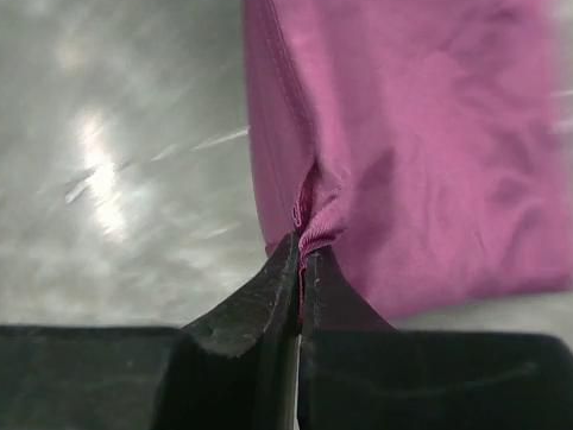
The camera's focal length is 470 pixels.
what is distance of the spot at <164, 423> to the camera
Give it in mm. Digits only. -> 34
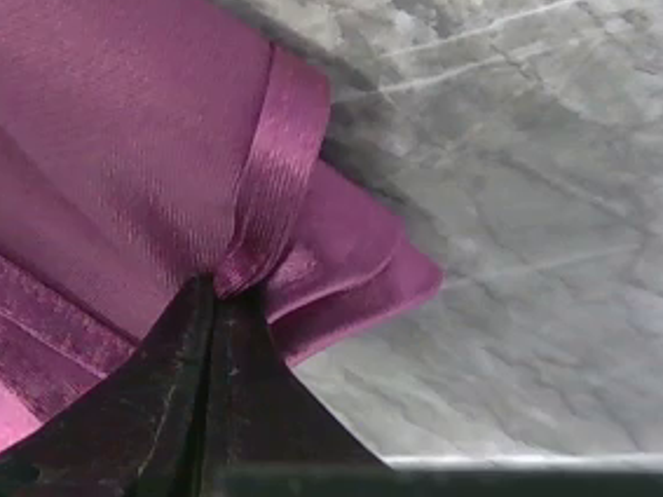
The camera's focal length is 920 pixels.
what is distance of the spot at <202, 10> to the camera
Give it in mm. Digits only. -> 120
